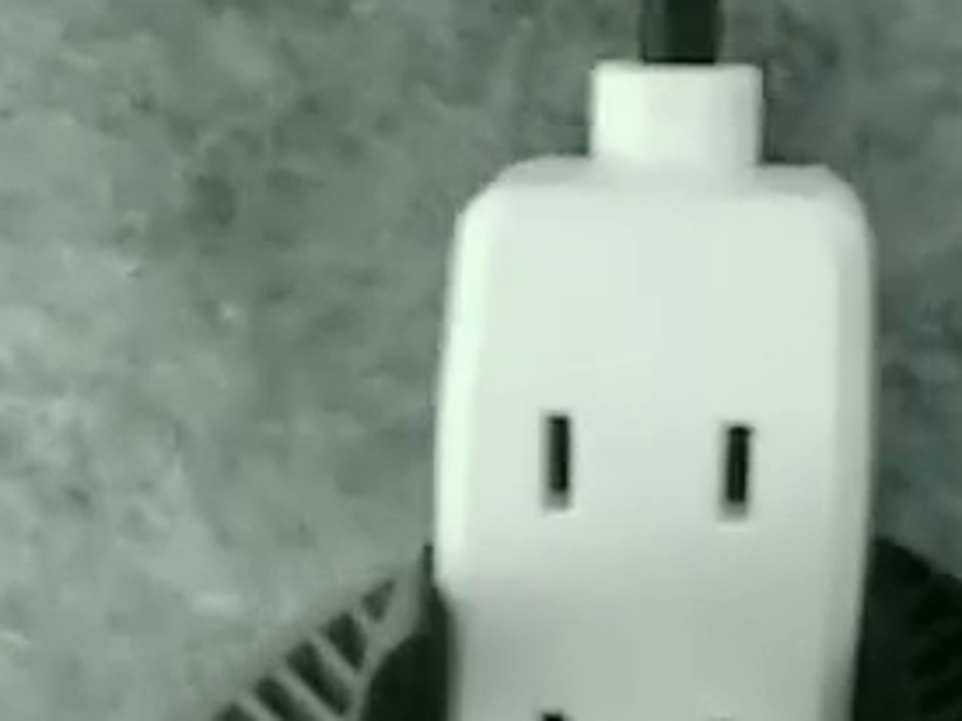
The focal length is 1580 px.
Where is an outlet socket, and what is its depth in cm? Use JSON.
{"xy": [652, 421], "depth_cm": 10.9}
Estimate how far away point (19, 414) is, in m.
0.131
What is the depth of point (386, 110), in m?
0.124
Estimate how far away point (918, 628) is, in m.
0.114
